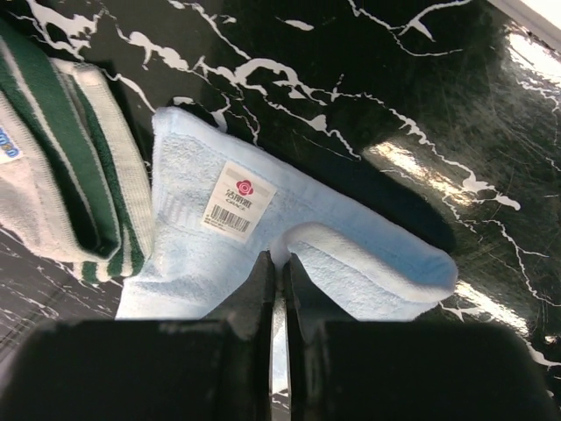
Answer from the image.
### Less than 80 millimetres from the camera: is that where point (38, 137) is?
No

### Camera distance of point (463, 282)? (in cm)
Approx. 18 centimetres

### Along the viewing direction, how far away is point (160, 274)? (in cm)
Approx. 26 centimetres

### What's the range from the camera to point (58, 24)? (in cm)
Approx. 16 centimetres

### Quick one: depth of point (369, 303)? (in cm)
Approx. 19 centimetres

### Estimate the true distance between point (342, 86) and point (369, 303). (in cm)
Approx. 11 centimetres

